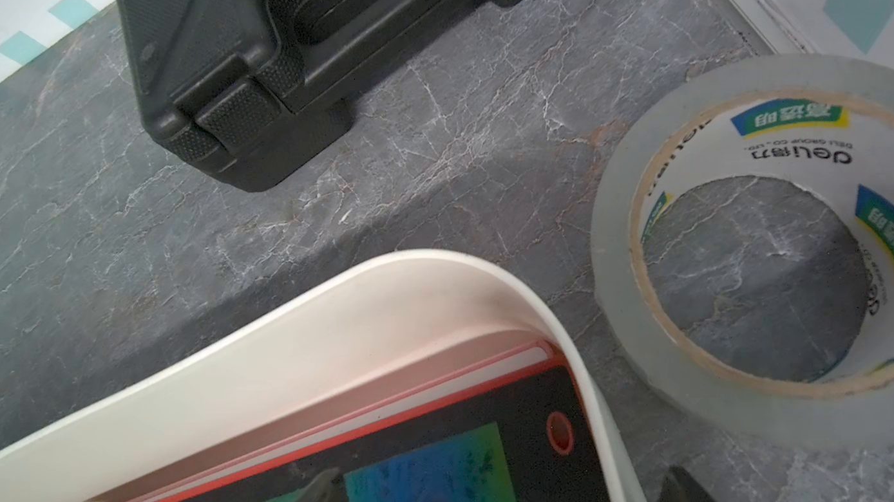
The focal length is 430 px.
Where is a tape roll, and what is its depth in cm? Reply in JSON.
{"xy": [834, 123], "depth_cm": 12.9}
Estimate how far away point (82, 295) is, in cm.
25.9
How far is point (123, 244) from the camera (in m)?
0.26
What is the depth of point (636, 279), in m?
0.12
